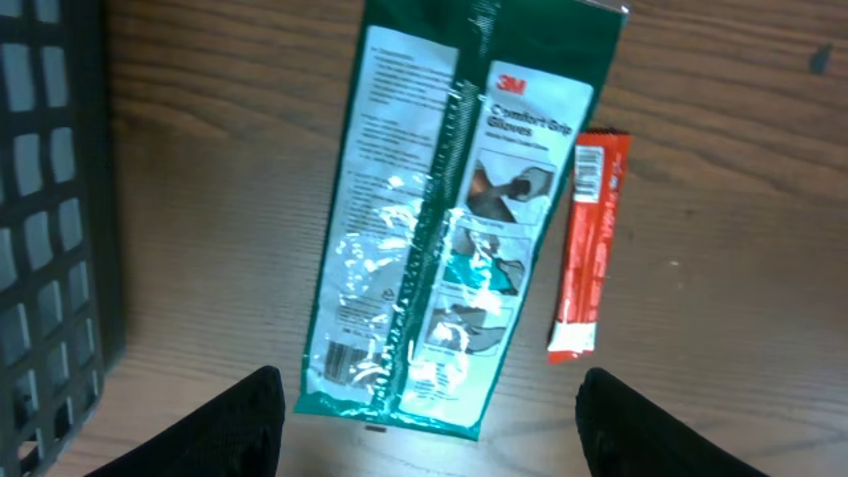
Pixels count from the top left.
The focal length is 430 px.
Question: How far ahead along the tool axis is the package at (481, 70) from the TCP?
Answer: 18.1 centimeters

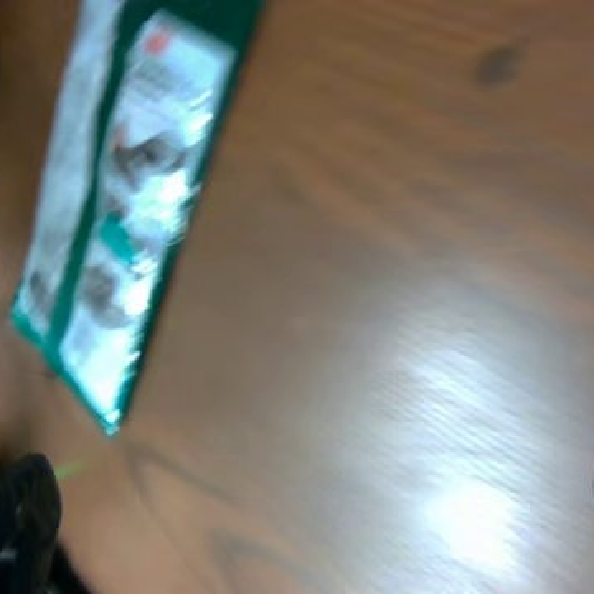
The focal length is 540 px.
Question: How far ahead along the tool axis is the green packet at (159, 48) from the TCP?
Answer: 23.3 centimeters

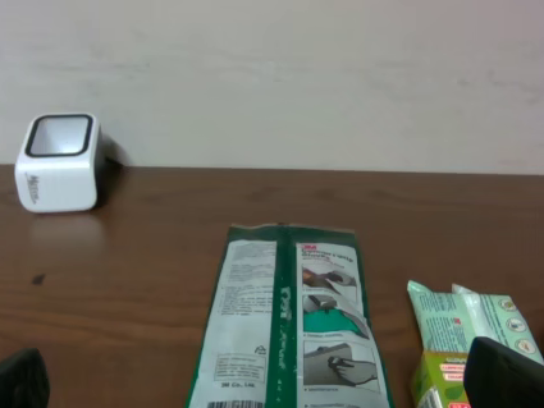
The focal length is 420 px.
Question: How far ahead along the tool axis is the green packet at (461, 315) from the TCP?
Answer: 19.2 centimeters

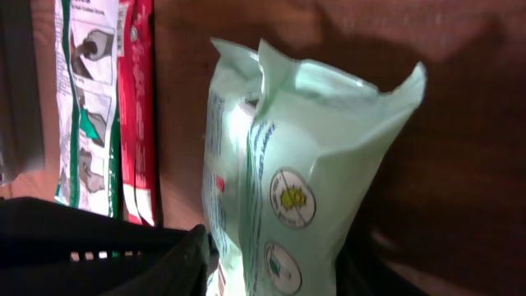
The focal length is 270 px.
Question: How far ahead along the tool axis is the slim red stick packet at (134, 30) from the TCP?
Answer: 9.8 centimeters

